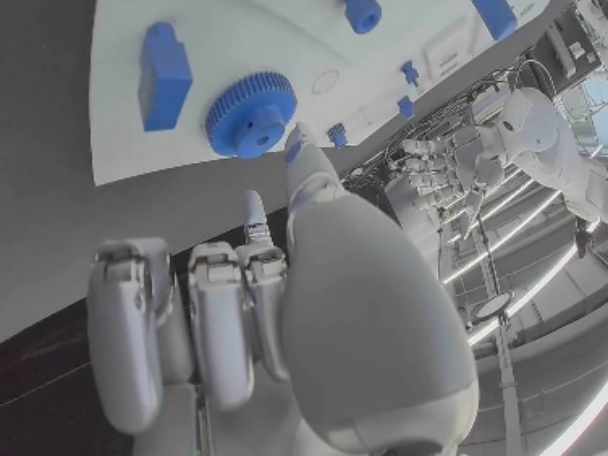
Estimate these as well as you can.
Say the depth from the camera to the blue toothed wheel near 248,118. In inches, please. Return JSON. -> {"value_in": 4.6}
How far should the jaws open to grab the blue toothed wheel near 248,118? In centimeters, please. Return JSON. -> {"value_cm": 5.5}
